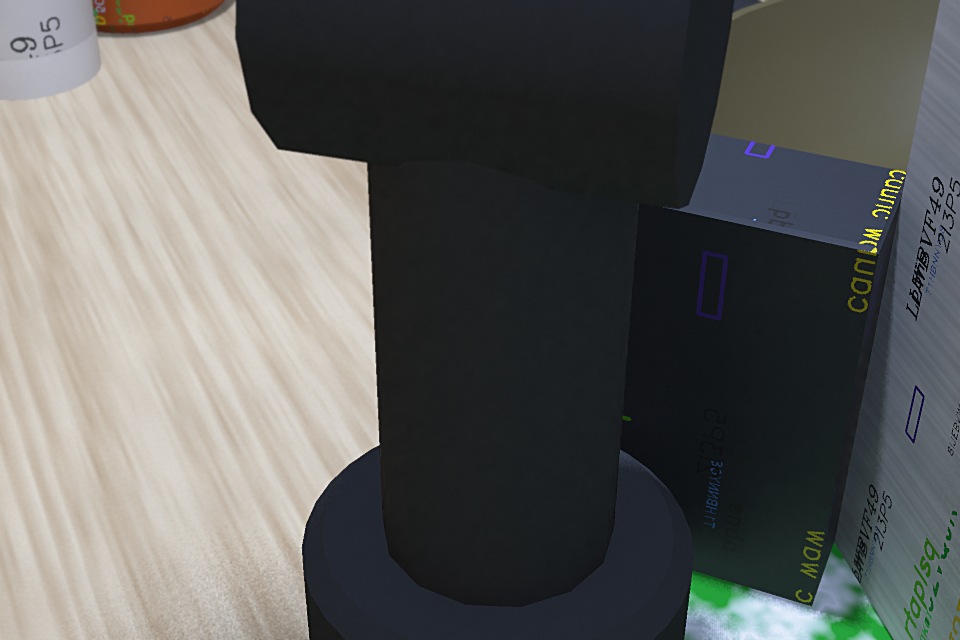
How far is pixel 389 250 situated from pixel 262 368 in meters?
0.157

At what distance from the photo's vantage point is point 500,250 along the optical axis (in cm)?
21.0

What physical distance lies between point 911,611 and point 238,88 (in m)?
0.311

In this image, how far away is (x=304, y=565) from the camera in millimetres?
264

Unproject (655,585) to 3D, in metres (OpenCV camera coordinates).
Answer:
(0.031, 0.047, 0.255)

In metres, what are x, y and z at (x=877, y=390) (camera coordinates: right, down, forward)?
(0.078, 0.014, 0.284)

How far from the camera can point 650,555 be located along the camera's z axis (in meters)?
0.261

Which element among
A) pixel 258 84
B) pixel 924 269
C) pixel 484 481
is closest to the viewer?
pixel 258 84

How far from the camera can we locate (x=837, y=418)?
0.271 metres

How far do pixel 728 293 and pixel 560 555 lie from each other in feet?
0.191

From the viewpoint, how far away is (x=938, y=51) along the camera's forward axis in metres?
0.246

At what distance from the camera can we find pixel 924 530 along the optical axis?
0.272m

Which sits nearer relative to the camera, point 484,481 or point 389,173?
point 389,173

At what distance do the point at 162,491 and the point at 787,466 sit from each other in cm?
14.1

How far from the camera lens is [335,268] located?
40.9 centimetres

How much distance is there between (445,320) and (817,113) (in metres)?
0.268

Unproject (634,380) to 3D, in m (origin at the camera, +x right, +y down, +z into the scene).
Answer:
(0.030, 0.012, 0.286)

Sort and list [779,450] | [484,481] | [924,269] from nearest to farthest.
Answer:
1. [484,481]
2. [924,269]
3. [779,450]

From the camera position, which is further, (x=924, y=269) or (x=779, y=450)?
(x=779, y=450)

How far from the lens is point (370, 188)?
224 mm

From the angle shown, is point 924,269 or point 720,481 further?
point 720,481

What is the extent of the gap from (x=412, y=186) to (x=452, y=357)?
29mm

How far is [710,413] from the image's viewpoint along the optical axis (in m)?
0.283
